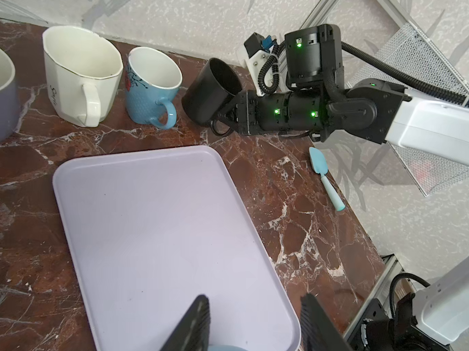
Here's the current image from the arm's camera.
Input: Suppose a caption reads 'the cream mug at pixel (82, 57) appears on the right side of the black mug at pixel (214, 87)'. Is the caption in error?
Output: yes
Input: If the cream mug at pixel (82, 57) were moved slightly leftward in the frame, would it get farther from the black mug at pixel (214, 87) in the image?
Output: yes
